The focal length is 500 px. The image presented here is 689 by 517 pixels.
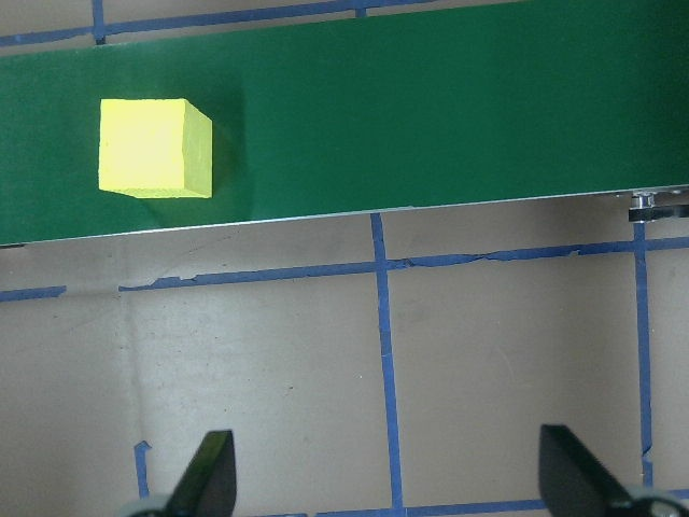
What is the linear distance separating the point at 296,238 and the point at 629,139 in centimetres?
29.3

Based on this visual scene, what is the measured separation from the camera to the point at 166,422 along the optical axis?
1.626ft

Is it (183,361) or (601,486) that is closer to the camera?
(601,486)

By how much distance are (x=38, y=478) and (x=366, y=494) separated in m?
0.34

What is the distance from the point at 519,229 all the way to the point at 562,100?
128 mm

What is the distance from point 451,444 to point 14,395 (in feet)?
1.44

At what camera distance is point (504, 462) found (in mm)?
486

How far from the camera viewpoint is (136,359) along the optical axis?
492 mm

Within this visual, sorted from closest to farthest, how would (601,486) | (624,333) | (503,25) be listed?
(601,486), (503,25), (624,333)

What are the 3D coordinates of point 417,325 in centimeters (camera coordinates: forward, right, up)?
(48.0, 6.6, -6.6)

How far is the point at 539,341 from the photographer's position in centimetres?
47.7

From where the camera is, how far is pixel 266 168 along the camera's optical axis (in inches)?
15.69

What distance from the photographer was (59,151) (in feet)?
1.33

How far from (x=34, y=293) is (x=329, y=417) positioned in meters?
0.32

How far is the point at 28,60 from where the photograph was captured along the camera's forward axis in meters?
0.40

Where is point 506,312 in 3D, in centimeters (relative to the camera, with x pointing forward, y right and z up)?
(47.6, 15.1, -5.3)

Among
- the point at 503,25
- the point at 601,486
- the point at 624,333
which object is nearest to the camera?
the point at 601,486

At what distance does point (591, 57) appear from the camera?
1.259ft

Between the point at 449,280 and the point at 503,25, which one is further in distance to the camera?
the point at 449,280

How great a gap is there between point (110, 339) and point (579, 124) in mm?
466

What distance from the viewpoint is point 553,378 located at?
47.9cm

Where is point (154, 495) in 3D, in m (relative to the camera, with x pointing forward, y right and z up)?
(0.501, -0.196, -0.240)
